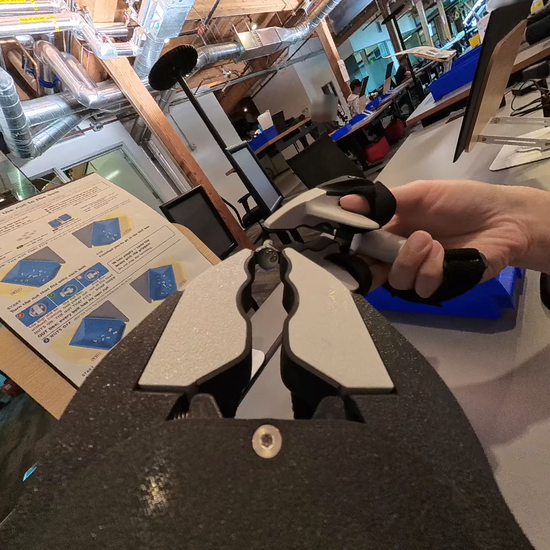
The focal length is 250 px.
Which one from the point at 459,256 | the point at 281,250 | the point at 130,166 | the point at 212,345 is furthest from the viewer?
the point at 130,166

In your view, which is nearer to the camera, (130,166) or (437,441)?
(437,441)

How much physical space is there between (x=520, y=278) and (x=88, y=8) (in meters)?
3.588

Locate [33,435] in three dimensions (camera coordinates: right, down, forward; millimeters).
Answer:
(-2788, 1846, 2878)

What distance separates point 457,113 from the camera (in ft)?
4.659

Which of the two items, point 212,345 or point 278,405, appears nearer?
point 212,345

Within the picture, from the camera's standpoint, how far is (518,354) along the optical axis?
299 mm

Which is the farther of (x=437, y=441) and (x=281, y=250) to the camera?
(x=281, y=250)

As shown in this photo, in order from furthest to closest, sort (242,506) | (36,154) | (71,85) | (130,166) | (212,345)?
(130,166)
(36,154)
(71,85)
(212,345)
(242,506)

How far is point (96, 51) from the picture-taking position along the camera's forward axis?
84.58 inches

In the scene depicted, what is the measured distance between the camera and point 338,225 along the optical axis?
7.74 inches

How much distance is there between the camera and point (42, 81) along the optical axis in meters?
2.537

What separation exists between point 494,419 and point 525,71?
1.662 m

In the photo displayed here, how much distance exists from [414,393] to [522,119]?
107.7 centimetres

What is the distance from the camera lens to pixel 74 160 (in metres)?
3.204

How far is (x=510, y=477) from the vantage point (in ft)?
0.748

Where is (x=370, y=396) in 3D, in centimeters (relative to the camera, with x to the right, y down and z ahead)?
(2.4, 3.0, 6.4)

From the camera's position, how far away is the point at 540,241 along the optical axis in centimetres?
17.8

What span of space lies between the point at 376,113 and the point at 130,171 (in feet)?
12.792

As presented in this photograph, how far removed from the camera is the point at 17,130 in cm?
220.8

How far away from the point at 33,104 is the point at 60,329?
135.71 inches

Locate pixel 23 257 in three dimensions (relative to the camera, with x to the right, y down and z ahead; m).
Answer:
(-0.399, -0.028, 0.386)

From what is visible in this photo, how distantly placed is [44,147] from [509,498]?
4009mm
